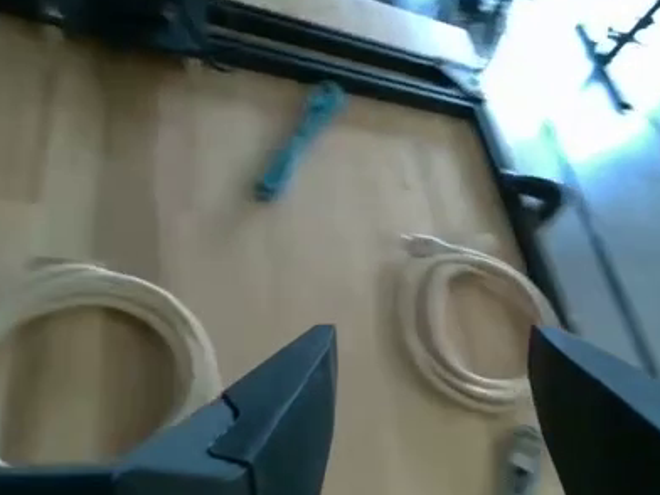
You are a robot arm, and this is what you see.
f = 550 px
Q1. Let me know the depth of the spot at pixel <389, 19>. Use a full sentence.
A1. Along the camera's viewing axis, the spot at pixel <389, 19> is 67.9 cm out.

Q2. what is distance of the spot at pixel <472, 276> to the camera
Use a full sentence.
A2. The distance between the lens and the spot at pixel <472, 276> is 48.5 cm.

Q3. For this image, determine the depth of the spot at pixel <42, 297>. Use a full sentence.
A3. The depth of the spot at pixel <42, 297> is 33.4 cm.

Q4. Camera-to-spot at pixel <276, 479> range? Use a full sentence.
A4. The distance from the camera to the spot at pixel <276, 479> is 6.8 cm.

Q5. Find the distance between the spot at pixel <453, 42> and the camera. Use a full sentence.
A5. The picture puts the spot at pixel <453, 42> at a depth of 70.7 cm.

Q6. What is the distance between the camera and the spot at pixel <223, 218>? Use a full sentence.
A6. Seen from the camera, the spot at pixel <223, 218> lies at a depth of 42.9 cm.

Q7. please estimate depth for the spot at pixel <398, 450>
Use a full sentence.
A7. The spot at pixel <398, 450> is at a depth of 37.1 cm.

